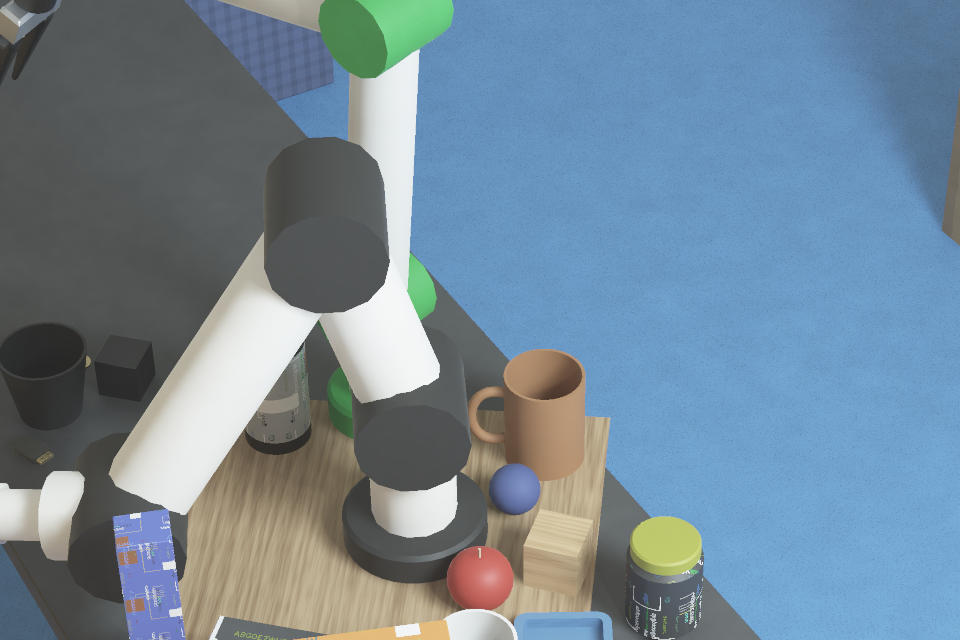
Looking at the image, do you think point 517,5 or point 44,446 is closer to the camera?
point 44,446

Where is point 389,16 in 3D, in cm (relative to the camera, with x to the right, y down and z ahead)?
(-7.6, -25.6, 209.1)

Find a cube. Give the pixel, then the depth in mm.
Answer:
[125,368], 2448 mm

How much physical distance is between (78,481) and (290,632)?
234mm

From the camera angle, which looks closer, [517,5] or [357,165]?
[357,165]

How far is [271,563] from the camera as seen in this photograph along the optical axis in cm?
229.3

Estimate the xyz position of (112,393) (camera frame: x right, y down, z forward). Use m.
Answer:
(-0.367, 0.073, 2.475)

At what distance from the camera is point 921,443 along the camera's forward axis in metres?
3.49

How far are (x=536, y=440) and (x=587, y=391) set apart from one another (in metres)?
1.25

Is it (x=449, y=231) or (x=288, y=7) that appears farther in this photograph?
(x=449, y=231)

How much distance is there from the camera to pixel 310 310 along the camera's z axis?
2.07 meters

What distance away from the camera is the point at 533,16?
4.37 m

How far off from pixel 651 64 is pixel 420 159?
0.47 meters

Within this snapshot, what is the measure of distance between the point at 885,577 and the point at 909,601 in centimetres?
5.1

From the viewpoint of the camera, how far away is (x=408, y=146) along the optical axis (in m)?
2.21

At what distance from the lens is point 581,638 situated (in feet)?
7.25

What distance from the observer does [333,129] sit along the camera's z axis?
410.9cm

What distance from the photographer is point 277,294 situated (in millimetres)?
2066
